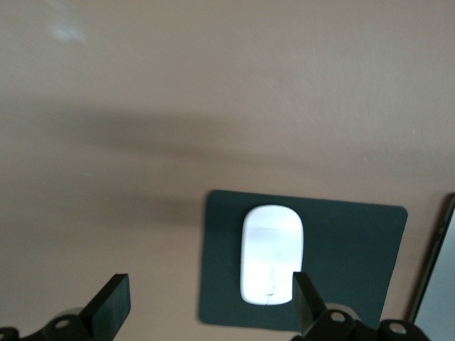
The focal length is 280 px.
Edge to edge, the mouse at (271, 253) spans 6.3 centimeters.
